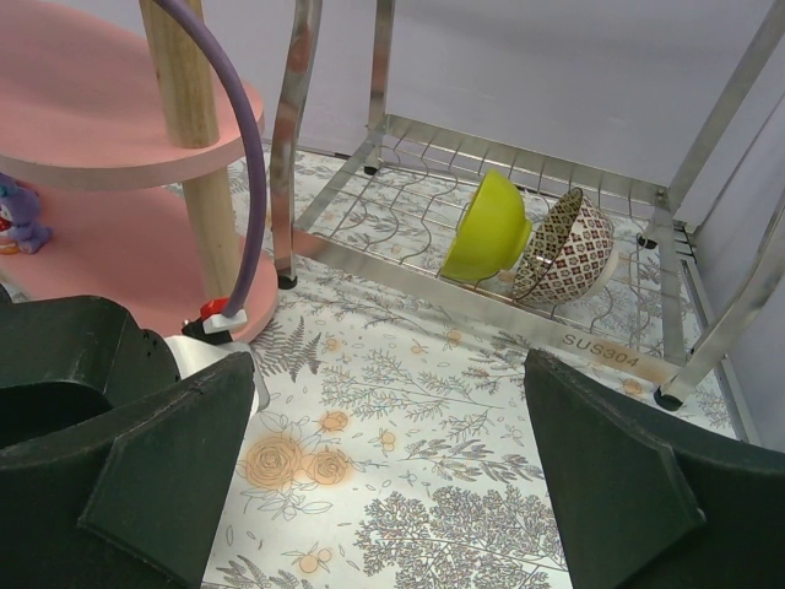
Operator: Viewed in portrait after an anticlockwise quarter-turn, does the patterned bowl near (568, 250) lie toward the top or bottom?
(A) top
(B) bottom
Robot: (A)
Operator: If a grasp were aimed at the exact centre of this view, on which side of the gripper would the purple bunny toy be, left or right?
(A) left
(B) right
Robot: (A)
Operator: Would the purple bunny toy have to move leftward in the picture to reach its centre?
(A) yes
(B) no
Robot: (B)
